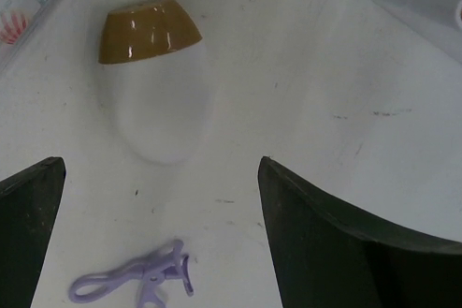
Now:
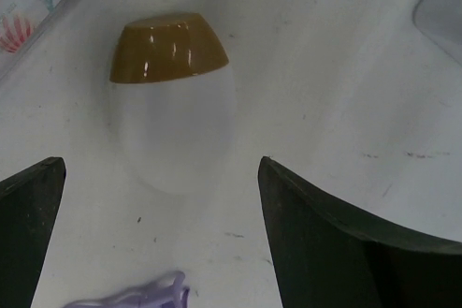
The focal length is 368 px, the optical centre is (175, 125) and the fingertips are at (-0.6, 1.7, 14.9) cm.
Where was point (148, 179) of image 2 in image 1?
[140, 150]
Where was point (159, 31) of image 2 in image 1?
[139, 15]
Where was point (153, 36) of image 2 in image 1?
[134, 21]
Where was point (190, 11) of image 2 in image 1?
out of view
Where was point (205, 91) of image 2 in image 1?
[183, 65]
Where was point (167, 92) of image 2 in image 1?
[150, 69]
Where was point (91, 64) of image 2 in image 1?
[81, 49]
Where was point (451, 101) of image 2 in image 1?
[405, 61]
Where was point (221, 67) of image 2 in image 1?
[195, 43]
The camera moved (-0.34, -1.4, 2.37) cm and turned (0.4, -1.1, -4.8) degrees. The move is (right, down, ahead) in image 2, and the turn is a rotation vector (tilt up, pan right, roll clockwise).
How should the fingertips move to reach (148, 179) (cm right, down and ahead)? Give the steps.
Match in image 1: (140, 150)
Lens distortion: small
Corrected for the turn = (140, 150) rotated by (-0.4, 1.1, 4.8) degrees = (145, 150)
Disparity in y = 150 - 179 = -29 px
Pixels from centre = 150 - 125 = 25 px
Depth = (focal length * move down - pixels from centre * move ahead) / disparity = (368 * (-1.4) - 25 * 2.37) / (-29) = (-515.2 - 59.25) / (-29) = -574.45 / (-29) = 19.8 cm
Right of the camera = (x - centre x) * depth / focal length = (148 - 175) * 19.8 / 368 = -1.5 cm
Down from the camera = (y - centre y) * depth / focal length = (179 - 125) * 19.8 / 368 = 2.9 cm
Offset = (right, down, depth) - fingertips = (-1.5, 2.9, 19.8) - (-0.6, 1.7, 14.9) = (-0.9, 1.2, 4.9) cm
Would closing now pinch that exact spot? no
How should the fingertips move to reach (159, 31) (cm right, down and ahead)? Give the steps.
Match in image 1: (139, 15)
Lens distortion: small, but the parallax is too slight for a reliable depth
Depth by eye ~ 15.7 cm
Right of the camera = (x - centre x) * depth / focal length = (159 - 175) * 15.7 / 368 = -0.7 cm
Down from the camera = (y - centre y) * depth / focal length = (31 - 125) * 15.7 / 368 = -4.0 cm
Offset = (right, down, depth) - fingertips = (-0.7, -4.0, 15.7) - (-0.6, 1.7, 14.9) = (-0.1, -5.7, 0.8) cm
Would closing now pinch that exact spot? no
